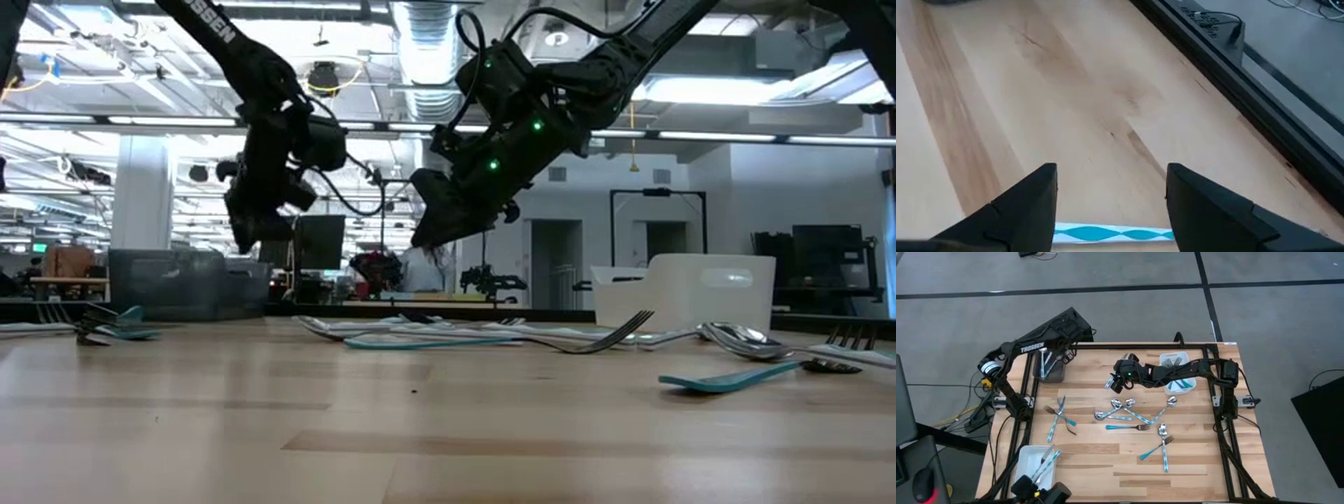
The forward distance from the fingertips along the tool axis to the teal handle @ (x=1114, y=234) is 56 millimeters.
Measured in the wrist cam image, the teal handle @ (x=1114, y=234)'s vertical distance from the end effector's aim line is 72 millimeters down.
